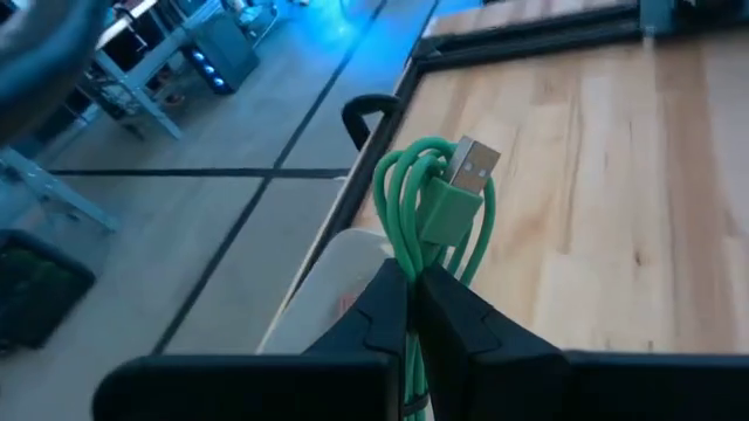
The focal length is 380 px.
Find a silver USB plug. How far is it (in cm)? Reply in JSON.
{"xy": [474, 159], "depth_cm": 9.6}
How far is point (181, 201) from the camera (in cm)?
263.6
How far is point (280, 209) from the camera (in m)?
2.116
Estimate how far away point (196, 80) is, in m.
4.134
